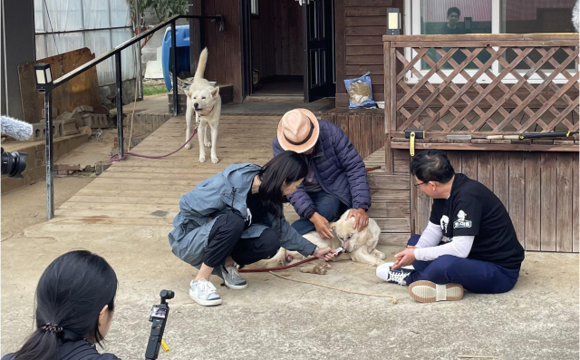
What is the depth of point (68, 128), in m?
10.531
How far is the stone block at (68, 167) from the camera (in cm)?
965.6
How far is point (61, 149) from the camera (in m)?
10.188
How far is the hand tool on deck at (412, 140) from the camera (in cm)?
555.9
